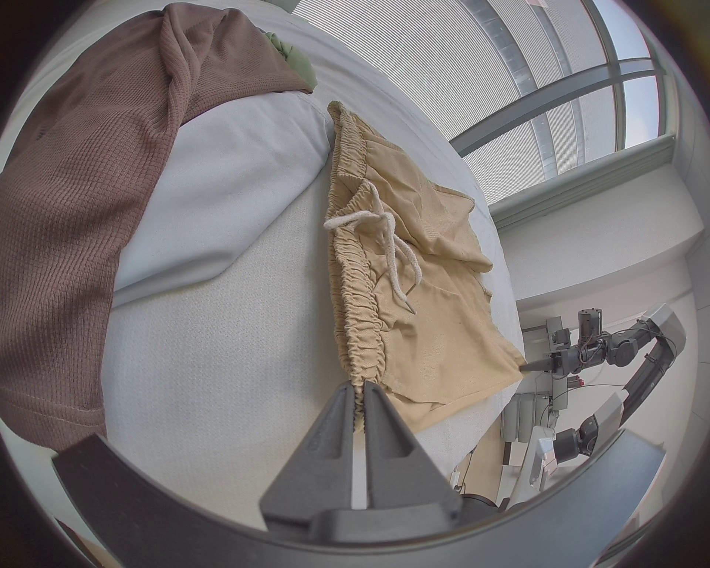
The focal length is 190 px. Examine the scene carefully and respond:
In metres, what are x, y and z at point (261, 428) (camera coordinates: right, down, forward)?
(-0.057, 0.087, 0.092)

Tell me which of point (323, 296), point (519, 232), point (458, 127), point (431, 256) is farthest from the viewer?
point (519, 232)

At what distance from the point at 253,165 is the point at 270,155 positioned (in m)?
0.019

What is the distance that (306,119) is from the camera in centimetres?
14.4

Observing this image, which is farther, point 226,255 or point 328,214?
point 328,214

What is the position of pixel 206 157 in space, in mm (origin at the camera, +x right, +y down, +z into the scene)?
(-88, -75, 82)

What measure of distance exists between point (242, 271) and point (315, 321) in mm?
61

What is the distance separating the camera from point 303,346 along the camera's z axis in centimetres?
12.6

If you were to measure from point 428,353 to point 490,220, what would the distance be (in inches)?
46.09

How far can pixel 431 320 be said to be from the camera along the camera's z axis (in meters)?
0.210

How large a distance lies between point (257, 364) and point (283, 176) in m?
0.137

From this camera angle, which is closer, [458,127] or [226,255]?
[226,255]

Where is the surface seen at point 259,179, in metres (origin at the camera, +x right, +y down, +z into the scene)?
(-0.067, -0.074, 0.116)

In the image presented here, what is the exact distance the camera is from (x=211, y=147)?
83mm

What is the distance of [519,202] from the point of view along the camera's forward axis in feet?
4.267

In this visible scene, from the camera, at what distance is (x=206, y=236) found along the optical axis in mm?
89

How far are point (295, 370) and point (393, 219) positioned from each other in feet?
0.419

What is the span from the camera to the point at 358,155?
0.157 metres

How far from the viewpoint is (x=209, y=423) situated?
7.5cm

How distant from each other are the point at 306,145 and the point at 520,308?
253.1cm

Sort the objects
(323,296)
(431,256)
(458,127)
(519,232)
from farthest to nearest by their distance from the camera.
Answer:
1. (519,232)
2. (458,127)
3. (431,256)
4. (323,296)

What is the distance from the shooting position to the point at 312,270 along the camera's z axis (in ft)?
0.485
